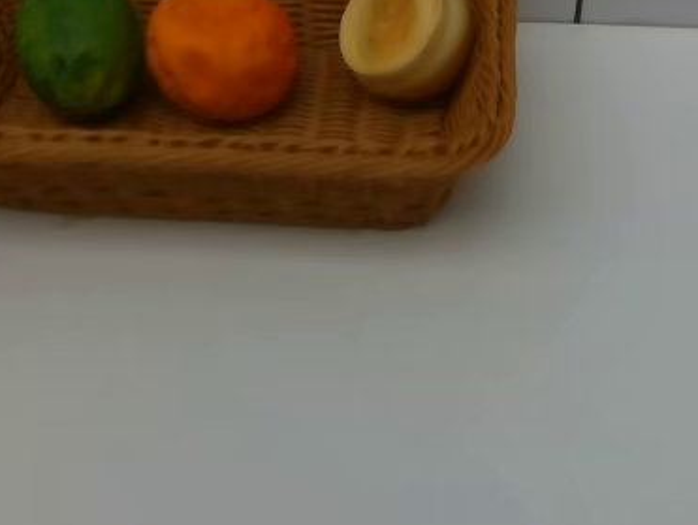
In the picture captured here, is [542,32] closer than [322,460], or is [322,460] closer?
[322,460]

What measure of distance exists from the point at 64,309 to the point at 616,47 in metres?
0.35

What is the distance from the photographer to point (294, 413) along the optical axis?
19.01 inches

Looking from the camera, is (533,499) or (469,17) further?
(469,17)

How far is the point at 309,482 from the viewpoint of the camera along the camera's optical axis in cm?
45.7

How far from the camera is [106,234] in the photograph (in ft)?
1.87

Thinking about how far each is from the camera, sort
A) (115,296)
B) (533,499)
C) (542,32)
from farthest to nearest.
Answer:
(542,32) → (115,296) → (533,499)

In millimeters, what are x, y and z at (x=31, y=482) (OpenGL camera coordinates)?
(-129, -89, -463)

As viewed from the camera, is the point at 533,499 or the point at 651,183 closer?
the point at 533,499

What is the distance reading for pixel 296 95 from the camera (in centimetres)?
63.1

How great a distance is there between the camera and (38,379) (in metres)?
0.50

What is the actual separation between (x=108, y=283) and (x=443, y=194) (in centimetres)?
16.4

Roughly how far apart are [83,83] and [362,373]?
0.683 ft

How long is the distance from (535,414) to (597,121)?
208 millimetres

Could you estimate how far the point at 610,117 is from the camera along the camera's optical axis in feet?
2.04

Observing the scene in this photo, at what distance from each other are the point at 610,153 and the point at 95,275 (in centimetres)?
27.2

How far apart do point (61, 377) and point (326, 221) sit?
0.15 metres

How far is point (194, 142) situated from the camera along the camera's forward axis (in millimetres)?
505

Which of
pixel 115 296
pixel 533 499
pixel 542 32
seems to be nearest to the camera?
pixel 533 499

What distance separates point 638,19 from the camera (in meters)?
0.68

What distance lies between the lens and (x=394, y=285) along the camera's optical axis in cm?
53.6

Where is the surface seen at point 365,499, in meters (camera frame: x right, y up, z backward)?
(0.007, -0.095, -0.450)

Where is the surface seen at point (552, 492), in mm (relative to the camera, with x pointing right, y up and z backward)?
(81, -92, -448)
